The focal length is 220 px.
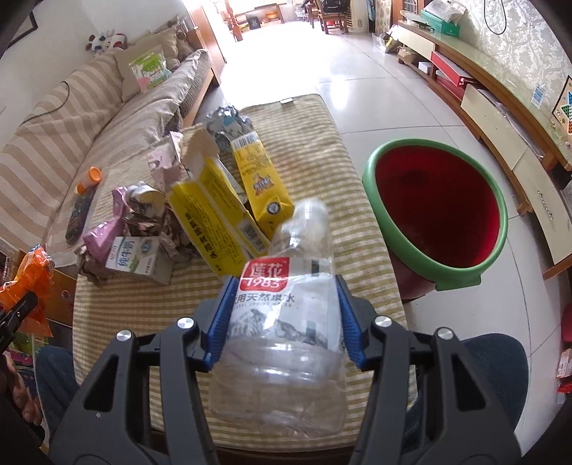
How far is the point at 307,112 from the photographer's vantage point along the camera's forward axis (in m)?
0.348

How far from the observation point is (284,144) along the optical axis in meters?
0.316

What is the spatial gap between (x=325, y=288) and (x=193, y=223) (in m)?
0.168

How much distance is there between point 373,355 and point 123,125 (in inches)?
46.90

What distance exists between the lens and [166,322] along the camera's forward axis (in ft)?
0.723

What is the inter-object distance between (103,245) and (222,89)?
169.2 centimetres

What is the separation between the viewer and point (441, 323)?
499 millimetres

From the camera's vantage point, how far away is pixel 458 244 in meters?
0.333

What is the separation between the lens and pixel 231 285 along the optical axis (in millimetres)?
105

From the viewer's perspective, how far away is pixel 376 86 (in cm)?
112.6

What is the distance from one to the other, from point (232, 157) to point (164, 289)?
22.1 cm

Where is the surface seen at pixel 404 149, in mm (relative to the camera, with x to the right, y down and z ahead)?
(202, -126, 318)

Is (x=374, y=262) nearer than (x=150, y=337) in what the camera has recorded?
No

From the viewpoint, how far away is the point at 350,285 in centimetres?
20.4

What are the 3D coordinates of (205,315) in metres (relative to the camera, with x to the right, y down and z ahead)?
(-0.033, 0.038, 0.082)

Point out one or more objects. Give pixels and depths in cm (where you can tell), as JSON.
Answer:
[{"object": "green-rimmed red bin", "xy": [440, 215], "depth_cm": 38.2}, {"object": "milk carton", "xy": [136, 256], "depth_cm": 23.0}, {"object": "striped sofa", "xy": [72, 136]}, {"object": "clear plastic water bottle", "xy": [286, 322]}, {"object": "purple wrapper", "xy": [104, 236], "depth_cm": 24.9}]

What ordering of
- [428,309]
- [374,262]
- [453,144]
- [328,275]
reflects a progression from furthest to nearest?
[453,144] > [428,309] > [374,262] > [328,275]

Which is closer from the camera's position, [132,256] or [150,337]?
[150,337]
